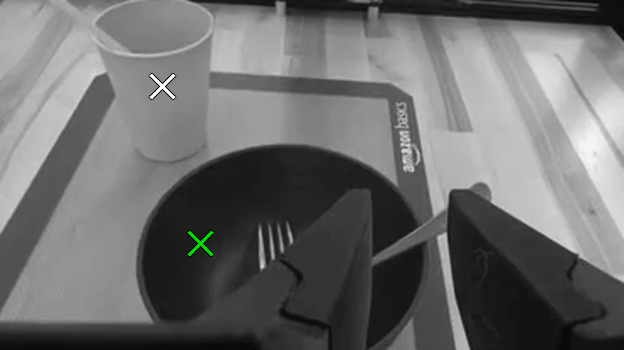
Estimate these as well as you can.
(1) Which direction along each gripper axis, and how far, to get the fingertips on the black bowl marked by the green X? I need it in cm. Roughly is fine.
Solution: 11 centimeters left, then 13 centimeters down, then 19 centimeters forward.
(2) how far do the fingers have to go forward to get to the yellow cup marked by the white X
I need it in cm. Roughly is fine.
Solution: 26 centimeters.
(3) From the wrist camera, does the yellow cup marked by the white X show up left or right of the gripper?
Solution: Left.
